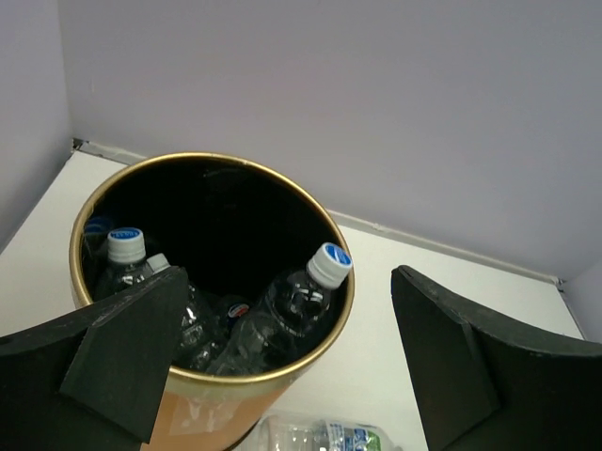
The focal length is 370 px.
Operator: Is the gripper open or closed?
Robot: The gripper is open, with a wide gap between its two black fingers.
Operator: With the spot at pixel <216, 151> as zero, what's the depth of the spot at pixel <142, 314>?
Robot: -581 millimeters
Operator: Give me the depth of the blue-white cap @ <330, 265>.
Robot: 284 millimeters
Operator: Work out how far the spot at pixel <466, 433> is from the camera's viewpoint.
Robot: 86 millimeters
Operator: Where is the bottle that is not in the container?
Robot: It is lying on the white surface next to the round container.
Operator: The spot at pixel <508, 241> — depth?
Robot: 862 millimeters
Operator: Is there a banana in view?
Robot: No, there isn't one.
